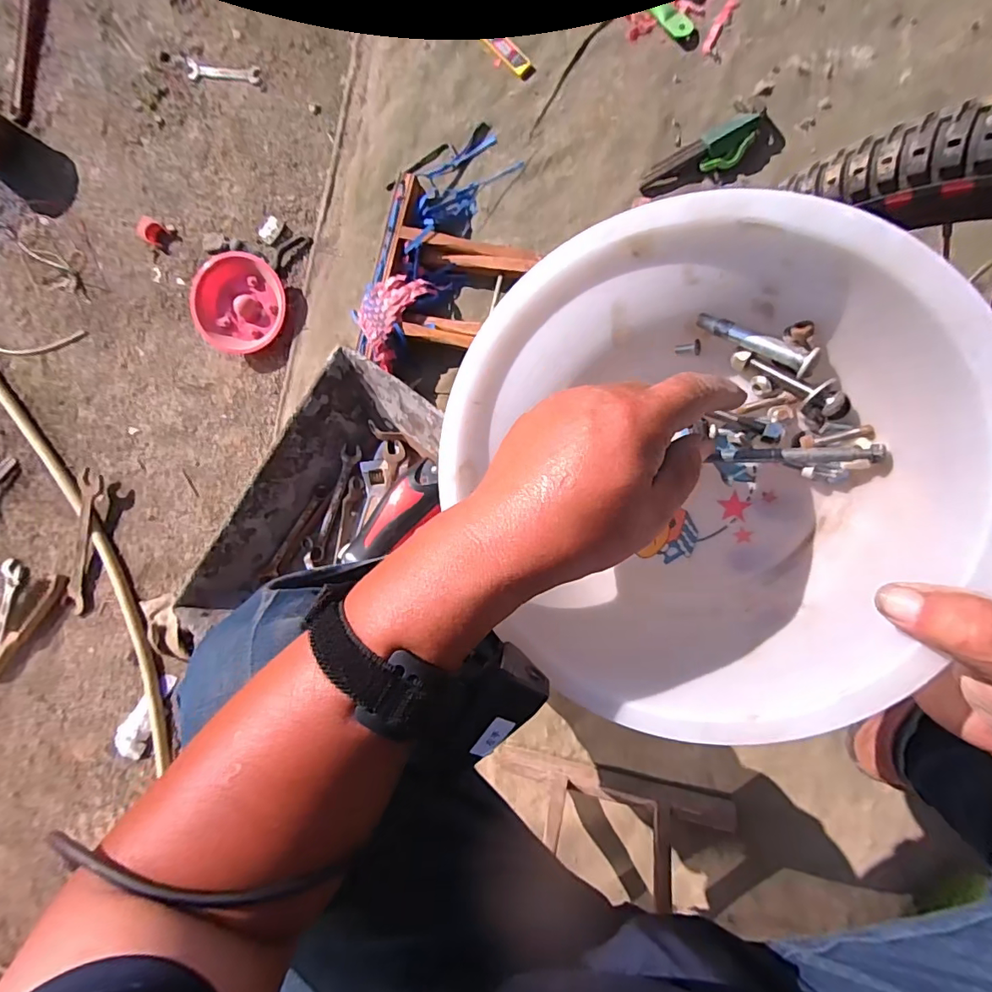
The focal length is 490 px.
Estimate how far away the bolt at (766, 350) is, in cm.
26.3
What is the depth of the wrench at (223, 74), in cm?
89.4
